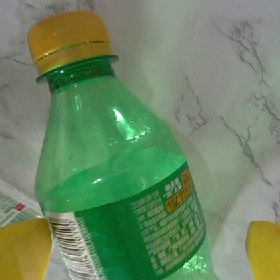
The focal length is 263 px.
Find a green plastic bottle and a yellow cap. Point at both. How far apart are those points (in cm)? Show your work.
Green plastic bottle: pixel (121, 190), depth ≈ 8.3 cm
Yellow cap: pixel (67, 40), depth ≈ 9.3 cm
Offset in the image plane ≈ 5.5 cm
Depth offset = 9.3 - 8.3 = 1.0 cm
Straight-line distance = √(offset in the image plane² + depth offset²) = √(5.5² + 1.0²) = 5.6 cm
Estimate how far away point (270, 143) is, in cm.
13.7
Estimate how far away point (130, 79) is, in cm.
13.3
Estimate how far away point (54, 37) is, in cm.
9.3
